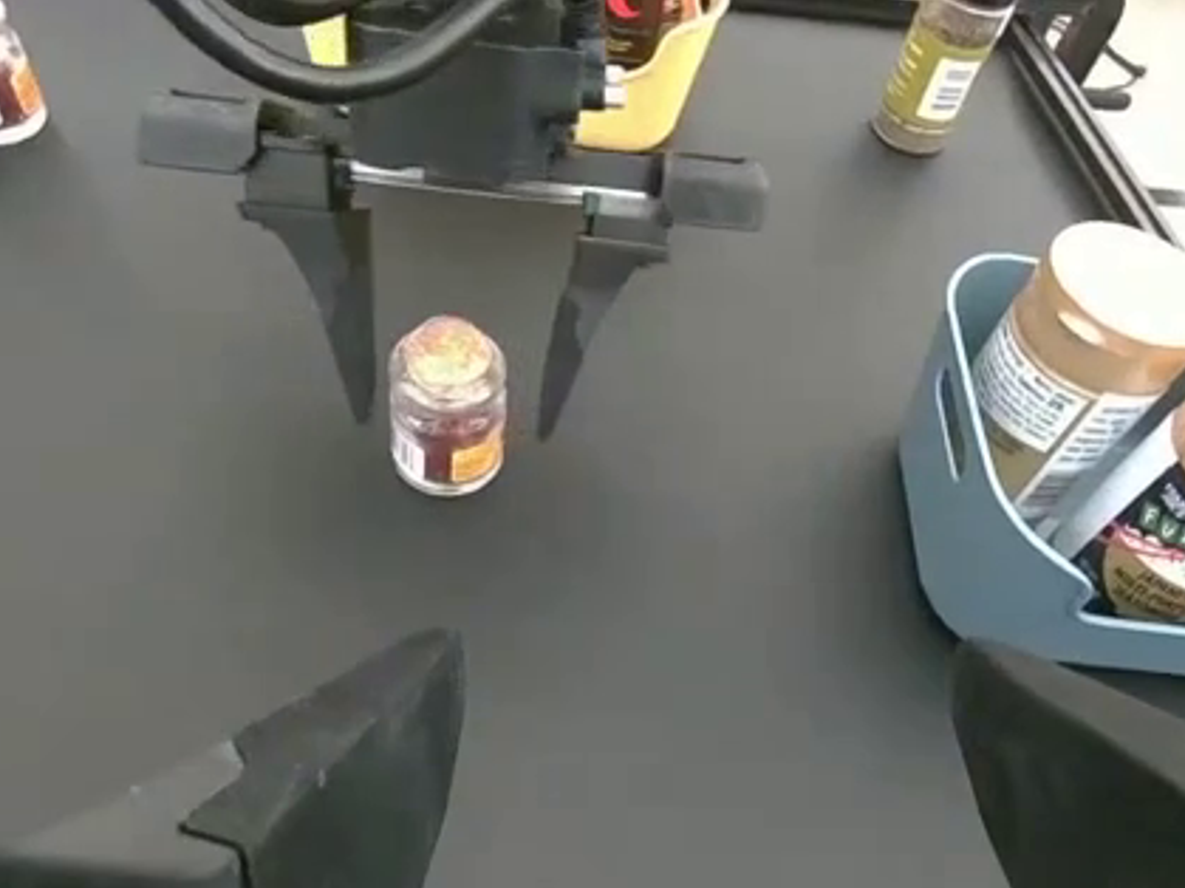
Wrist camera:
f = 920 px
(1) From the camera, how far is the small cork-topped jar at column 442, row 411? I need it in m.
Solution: 0.303 m
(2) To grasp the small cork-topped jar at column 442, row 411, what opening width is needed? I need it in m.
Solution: 0.041 m
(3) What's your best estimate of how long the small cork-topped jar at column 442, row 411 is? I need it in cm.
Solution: 6.5 cm
